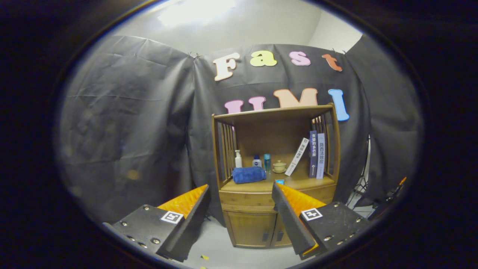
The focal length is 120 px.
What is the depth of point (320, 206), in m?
0.077
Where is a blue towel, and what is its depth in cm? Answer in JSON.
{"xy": [246, 175], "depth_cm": 60.8}
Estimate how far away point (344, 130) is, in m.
0.756
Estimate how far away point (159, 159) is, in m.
0.612
